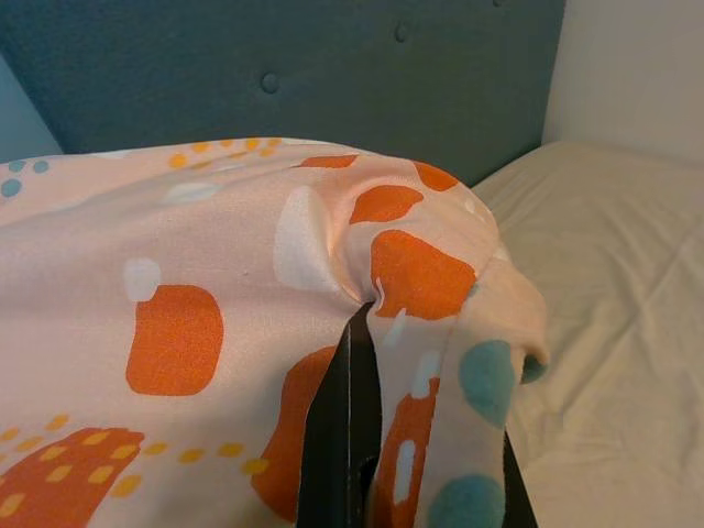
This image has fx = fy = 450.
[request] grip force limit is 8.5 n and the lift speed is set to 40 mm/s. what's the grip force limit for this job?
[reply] the grip force limit is 8.5 n.
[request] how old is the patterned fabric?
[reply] i can't tell its age from a photo.
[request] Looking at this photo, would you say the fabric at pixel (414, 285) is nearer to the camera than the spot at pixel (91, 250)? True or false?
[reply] True.
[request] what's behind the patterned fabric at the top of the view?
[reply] a blue-green panel with buttons
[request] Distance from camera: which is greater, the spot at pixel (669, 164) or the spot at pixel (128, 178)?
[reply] spot at pixel (669, 164)
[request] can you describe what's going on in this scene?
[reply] a black gripper is at a bunched-up piece of pale pink fabric with orange, white, teal and yellow shapes on it. there's a plain cream sheet to the right, and a buttoned blue-green panel and a pale wall in the background.
